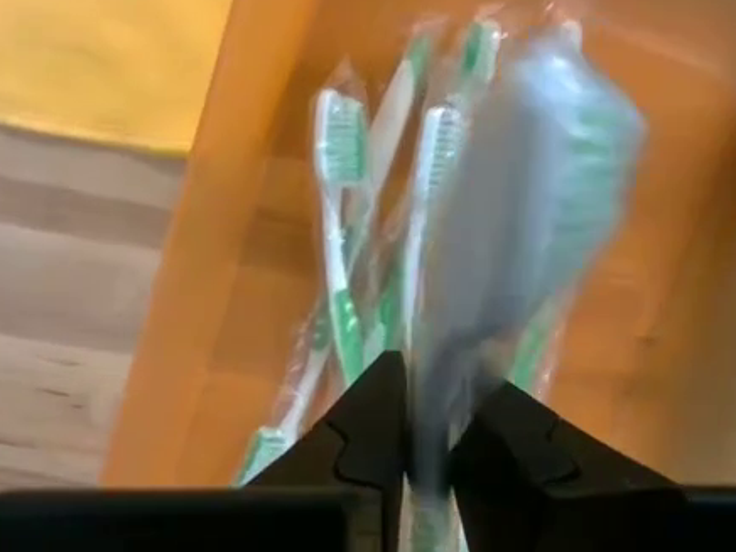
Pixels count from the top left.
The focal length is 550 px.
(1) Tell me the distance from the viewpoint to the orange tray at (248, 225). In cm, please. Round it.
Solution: 21 cm.
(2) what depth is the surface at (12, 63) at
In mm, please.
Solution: 194 mm from the camera.
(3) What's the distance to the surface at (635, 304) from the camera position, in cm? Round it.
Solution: About 22 cm.
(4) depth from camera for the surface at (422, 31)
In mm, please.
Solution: It's roughly 188 mm from the lens.
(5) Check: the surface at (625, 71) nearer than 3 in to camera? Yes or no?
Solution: no
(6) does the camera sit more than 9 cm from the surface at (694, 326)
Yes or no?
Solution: yes
